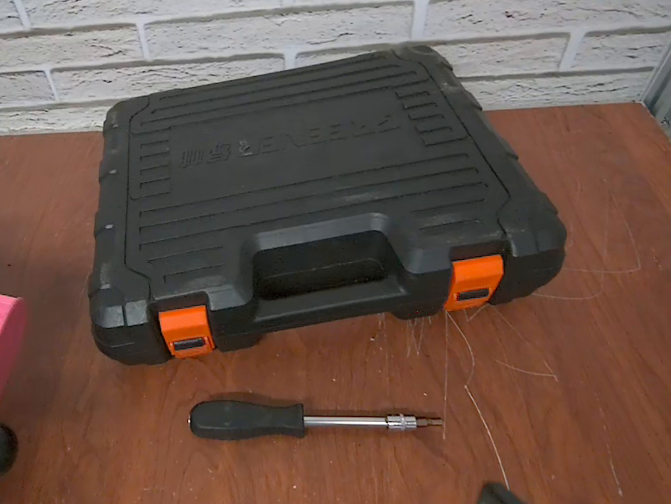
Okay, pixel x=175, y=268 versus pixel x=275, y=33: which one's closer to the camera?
pixel x=175, y=268
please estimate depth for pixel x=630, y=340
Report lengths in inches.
about 17.4 inches
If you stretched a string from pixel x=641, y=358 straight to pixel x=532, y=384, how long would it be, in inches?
about 3.6 inches
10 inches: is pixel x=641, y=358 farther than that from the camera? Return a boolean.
true
